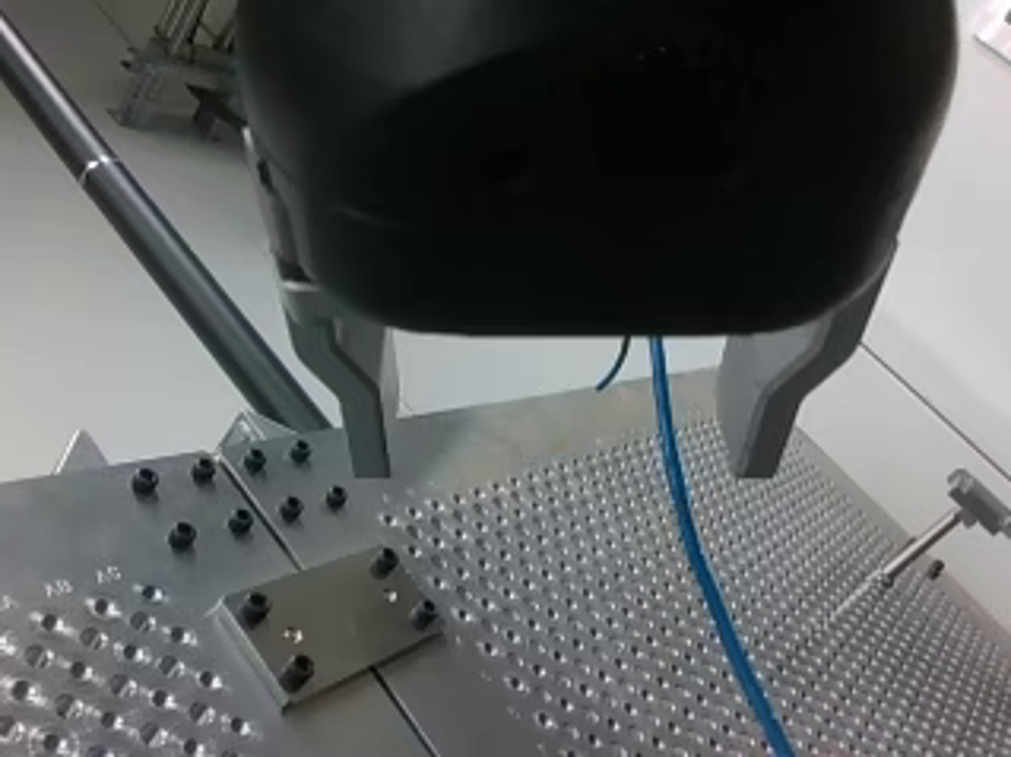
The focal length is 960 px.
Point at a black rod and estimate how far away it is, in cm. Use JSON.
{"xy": [277, 400], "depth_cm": 54.8}
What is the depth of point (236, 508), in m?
0.416
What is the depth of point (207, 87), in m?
2.152
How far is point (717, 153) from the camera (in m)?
0.076
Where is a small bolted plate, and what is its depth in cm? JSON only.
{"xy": [343, 616], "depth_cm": 39.9}
